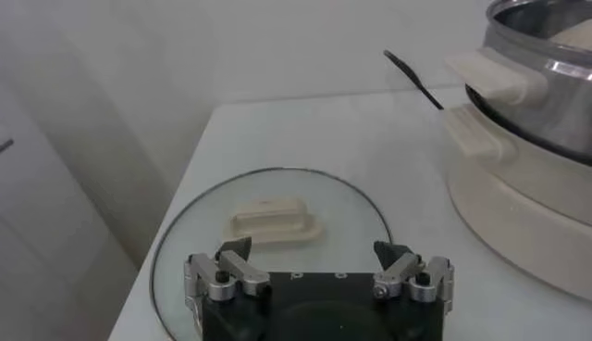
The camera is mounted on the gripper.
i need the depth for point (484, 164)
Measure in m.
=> 0.32
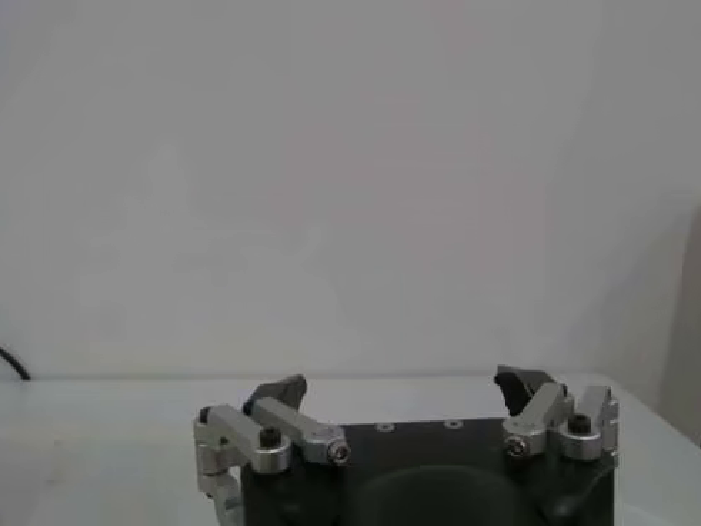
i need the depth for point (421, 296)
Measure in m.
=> 0.56
